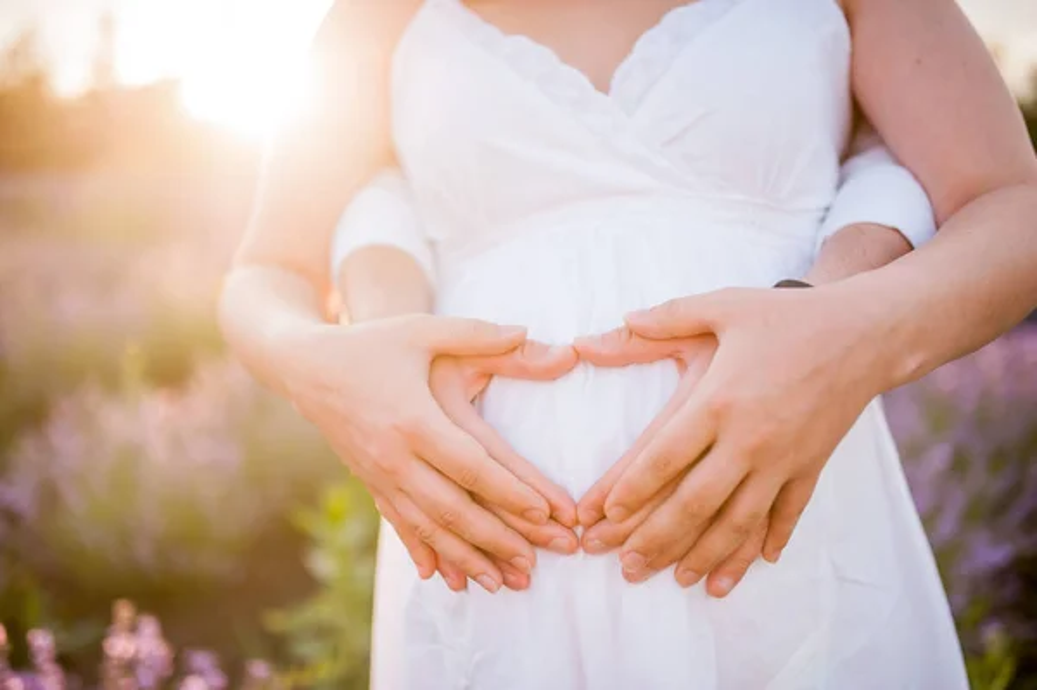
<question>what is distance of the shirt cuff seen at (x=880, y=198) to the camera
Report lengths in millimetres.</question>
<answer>The camera is 847 mm from the shirt cuff seen at (x=880, y=198).</answer>
